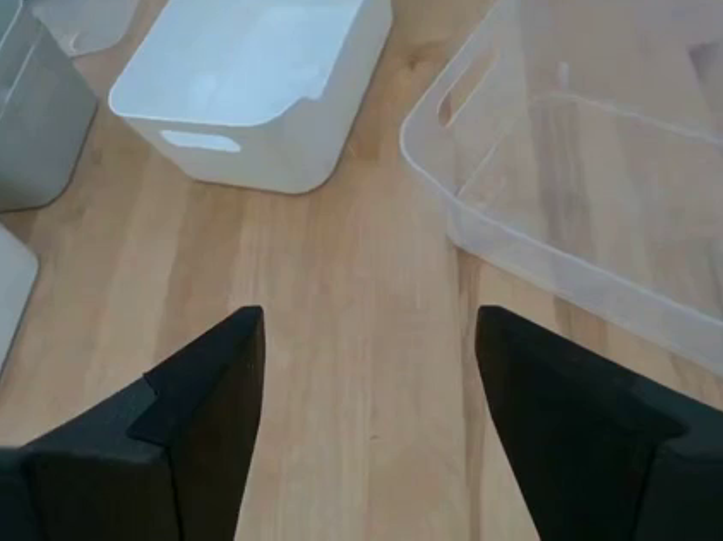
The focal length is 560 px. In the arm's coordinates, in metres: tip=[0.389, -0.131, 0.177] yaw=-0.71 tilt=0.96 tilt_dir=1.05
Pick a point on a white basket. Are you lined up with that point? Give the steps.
White basket: at (237, 93)
Going straight down, the gripper lands at: (452, 490)
Error right in the image ≈ -0.127 m
Error up in the image ≈ 0.295 m
Image right, in the arm's axes = (cos(yaw), sin(yaw)) = (cos(-0.71), sin(-0.71)) = (0.758, -0.652)
Image up, in the arm's axes = (-sin(yaw), cos(yaw)) = (0.652, 0.758)
Move = error right × image right + error up × image up = -0.127 × (0.758, -0.652) + 0.295 × (0.652, 0.758) = (0.096, 0.306) m
Goal = tip + move = (0.389, -0.131) + (0.096, 0.306) = (0.485, 0.175) m
Length of the move = √(0.096² + 0.306²) = 0.321 m
Lined up (within 0.02 m)? 0.321 ≥ 0.02, so no
